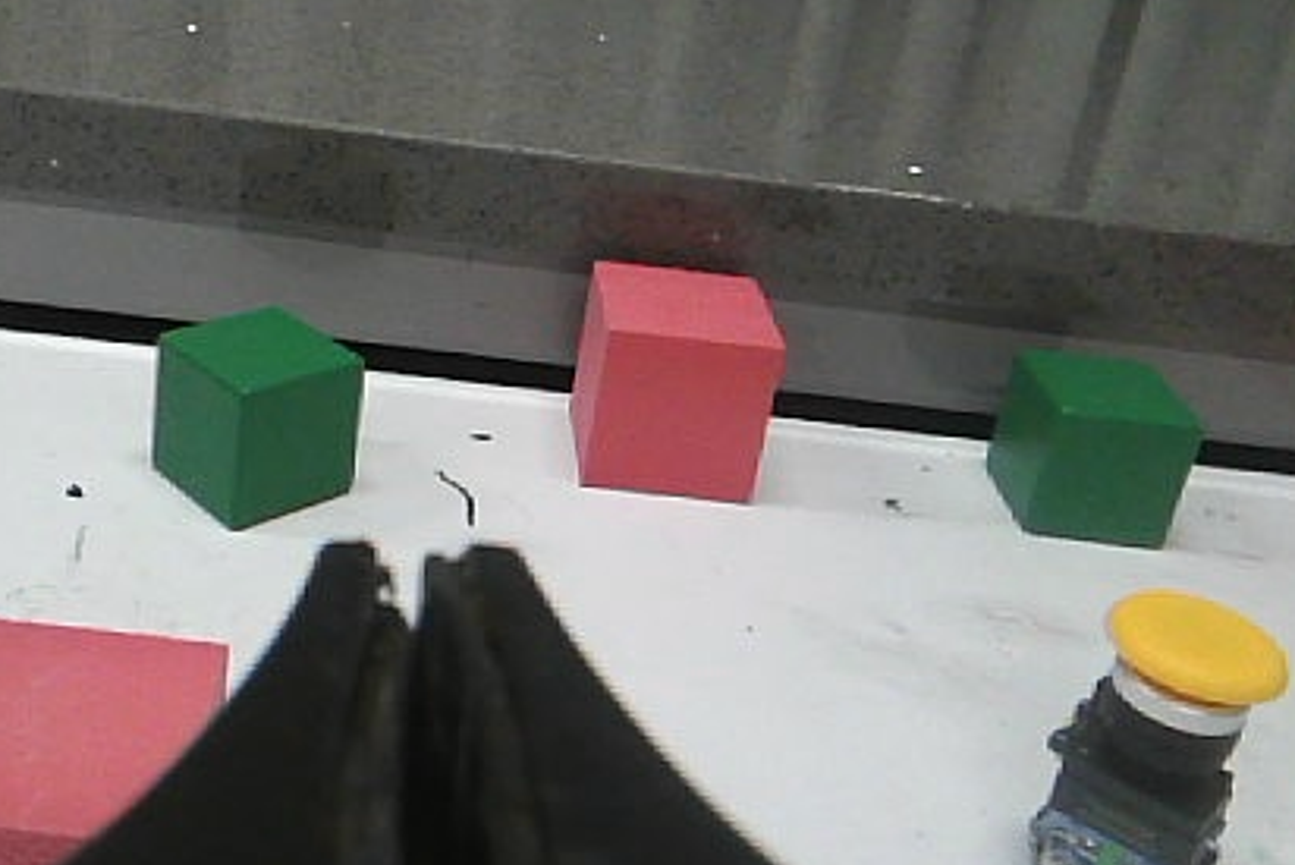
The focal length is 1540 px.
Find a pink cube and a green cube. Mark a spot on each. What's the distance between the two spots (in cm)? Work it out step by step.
Pink cube: pixel (680, 344), depth ≈ 50.4 cm
Green cube: pixel (256, 391), depth ≈ 46.0 cm
Difference across the image ≈ 13.4 cm
Depth difference = 50.4 − 46.0 = 4.4 cm
Total distance = √(difference across the image² + depth difference²) = √(13.4² + 4.4²) = 14.1 cm
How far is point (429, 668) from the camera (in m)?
0.11
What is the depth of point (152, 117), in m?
0.55
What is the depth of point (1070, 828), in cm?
36.4
